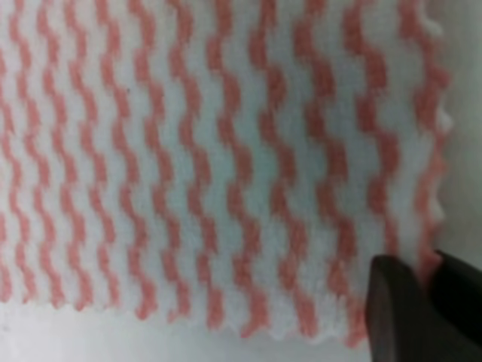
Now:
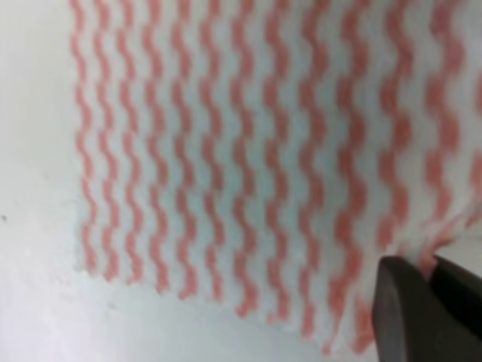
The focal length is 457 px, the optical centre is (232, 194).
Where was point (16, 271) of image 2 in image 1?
out of view
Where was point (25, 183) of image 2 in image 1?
out of view
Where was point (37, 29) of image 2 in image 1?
out of view
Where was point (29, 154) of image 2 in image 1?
out of view
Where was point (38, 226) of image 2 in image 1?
out of view
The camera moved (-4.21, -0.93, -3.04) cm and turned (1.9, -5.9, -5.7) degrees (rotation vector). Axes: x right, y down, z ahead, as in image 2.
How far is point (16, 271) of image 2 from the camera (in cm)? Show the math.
Match in image 1: out of view, so can't triangulate
Depth ~ 27.0 cm
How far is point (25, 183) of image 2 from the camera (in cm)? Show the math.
Match in image 1: out of view, so can't triangulate
Depth ~ 25.7 cm
